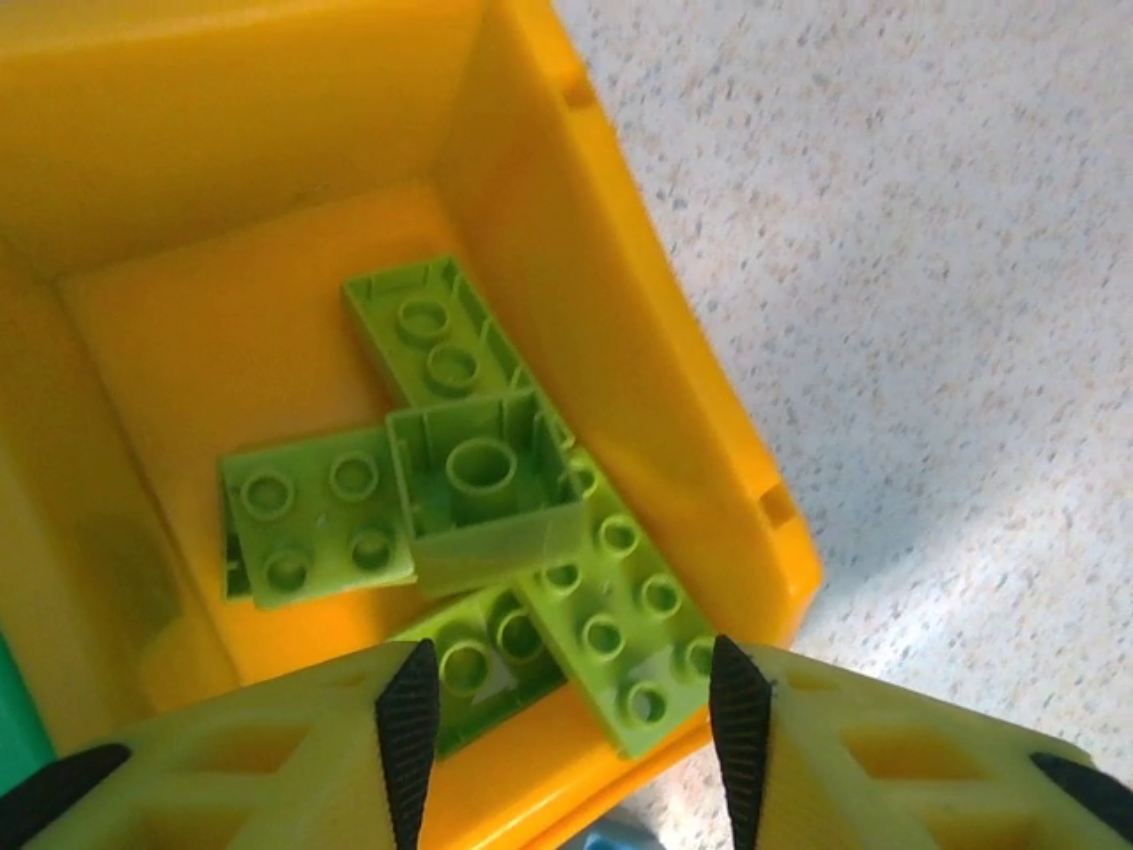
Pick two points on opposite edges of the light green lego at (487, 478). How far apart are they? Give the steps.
Physical size: about 3.7 cm
Edges: (472, 398), (507, 577)
Size in pixels = sqrt((507 - 472)^2 + (577 - 398)^2) = 182 px
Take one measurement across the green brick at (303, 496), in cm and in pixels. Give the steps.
Physical size: about 3.1 cm
Edges: (294, 444), (321, 593)
Size in pixels = sqrt((321 - 294)^2 + (593 - 444)^2) = 151 px
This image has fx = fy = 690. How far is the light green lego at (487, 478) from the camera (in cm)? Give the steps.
Distance from the camera = focal length * physical size / size in pixels = 690 * 3.7 / 182 = 14.0 cm
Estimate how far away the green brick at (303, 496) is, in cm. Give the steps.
Distance from the camera = focal length * physical size / size in pixels = 690 * 3.1 / 151 = 14.2 cm
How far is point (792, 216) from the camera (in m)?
0.242
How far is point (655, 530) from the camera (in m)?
0.159
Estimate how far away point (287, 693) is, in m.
0.073
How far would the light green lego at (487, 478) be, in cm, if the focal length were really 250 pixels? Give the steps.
Distance from the camera = focal length * physical size / size in pixels = 250 * 3.7 / 182 = 5.1 cm
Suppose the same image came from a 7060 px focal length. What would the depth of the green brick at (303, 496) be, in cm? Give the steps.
Distance from the camera = focal length * physical size / size in pixels = 7060 * 3.1 / 151 = 144.9 cm
